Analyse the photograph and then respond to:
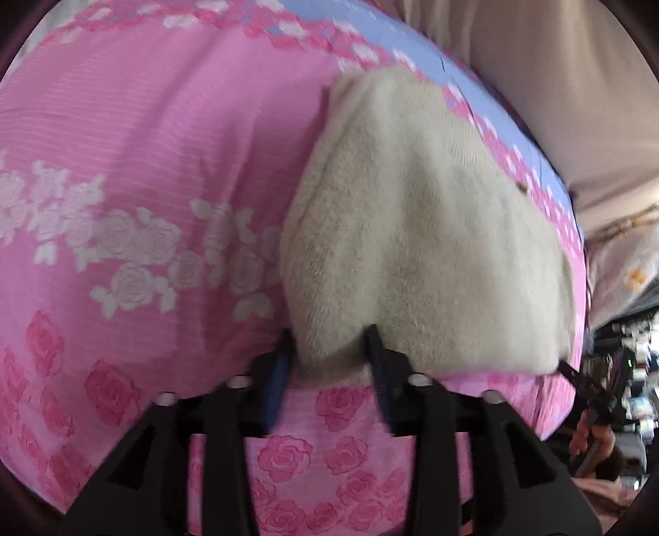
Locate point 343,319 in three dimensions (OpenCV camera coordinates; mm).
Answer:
(7, 23, 118)

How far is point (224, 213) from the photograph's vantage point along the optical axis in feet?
0.436

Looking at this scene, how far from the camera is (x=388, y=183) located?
5.58 inches

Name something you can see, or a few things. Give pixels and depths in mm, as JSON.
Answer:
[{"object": "pink rose bedsheet", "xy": [164, 144], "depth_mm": 122}, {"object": "cream knit garment", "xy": [428, 230], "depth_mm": 152}]

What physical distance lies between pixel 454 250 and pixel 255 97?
180mm

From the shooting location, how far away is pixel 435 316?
0.464 feet

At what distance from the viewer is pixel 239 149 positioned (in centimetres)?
14.2

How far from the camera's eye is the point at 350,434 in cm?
14.9

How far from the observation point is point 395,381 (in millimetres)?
79

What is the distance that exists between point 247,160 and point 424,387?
0.152 m

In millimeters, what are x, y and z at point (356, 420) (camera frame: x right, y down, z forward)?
(18, 101, 152)

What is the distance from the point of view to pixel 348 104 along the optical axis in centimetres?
14.2

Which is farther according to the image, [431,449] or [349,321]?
[349,321]

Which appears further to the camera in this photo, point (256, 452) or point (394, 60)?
point (394, 60)

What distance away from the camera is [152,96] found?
0.118m

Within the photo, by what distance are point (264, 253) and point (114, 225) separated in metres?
0.095

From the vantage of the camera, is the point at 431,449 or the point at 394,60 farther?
the point at 394,60

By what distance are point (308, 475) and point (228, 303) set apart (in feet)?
0.415
